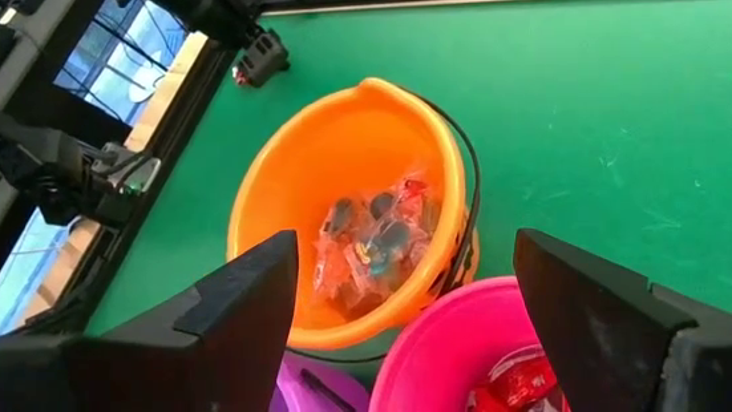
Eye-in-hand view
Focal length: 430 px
### How far ahead along the tool axis is the orange bucket seen at <288, 186> from the TCP (centimeters)? A rough figure will do.
21 cm

### need to line up on the pink bucket seen at <445, 346>, how much each way
(in centimeters) A rough figure will do.
Right 3 cm, down 12 cm

### Range to the pink bucket seen at <445, 346> (centimeters)? A rough figure will do.
24 cm

### gripper to the orange bucket seen at <288, 186>: go left or go right?
Left

